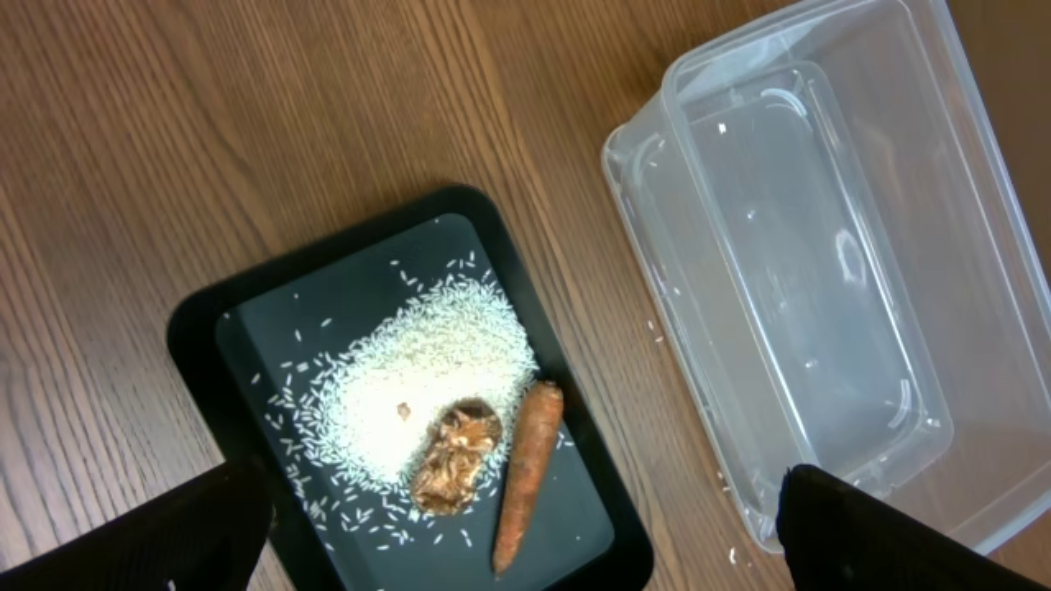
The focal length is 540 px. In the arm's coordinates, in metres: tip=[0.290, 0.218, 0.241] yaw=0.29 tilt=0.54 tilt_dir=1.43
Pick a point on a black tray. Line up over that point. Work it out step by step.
Black tray: at (337, 281)
Where the gripper would land: (431, 362)
Error right in the picture ≈ -0.057 m
Error up in the picture ≈ 0.049 m
Picture right, in the arm's axes = (cos(yaw), sin(yaw)) = (cos(0.29), sin(0.29)) = (0.958, 0.286)
Picture up, in the arm's axes = (-sin(yaw), cos(yaw)) = (-0.286, 0.958)
Move = error right · picture right + error up · picture up = -0.057 · (0.958, 0.286) + 0.049 · (-0.286, 0.958) = (-0.069, 0.031) m
Goal = tip + move = (0.290, 0.218) + (-0.069, 0.031) = (0.221, 0.249) m
Distance to move = √((-0.069)² + 0.031²) = 0.076 m
Already lined up (within 0.02 m)? 0.076 ≥ 0.02, so no
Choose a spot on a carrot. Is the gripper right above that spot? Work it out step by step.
Carrot: at (542, 403)
Where the gripper would land: (431, 362)
Error right in the picture ≈ 0.065 m
Error up in the picture ≈ -0.024 m
Picture right, in the arm's axes = (cos(yaw), sin(yaw)) = (cos(0.29), sin(0.29)) = (0.958, 0.286)
Picture up, in the arm's axes = (-sin(yaw), cos(yaw)) = (-0.286, 0.958)
Move = error right · picture right + error up · picture up = 0.065 · (0.958, 0.286) + (-0.024) · (-0.286, 0.958) = (0.069, -0.004) m
Goal = tip + move = (0.290, 0.218) + (0.069, -0.004) = (0.359, 0.214) m
Distance to move = √(0.069² + (-0.004)²) = 0.069 m
Lined up (within 0.02 m)? 0.069 ≥ 0.02, so no
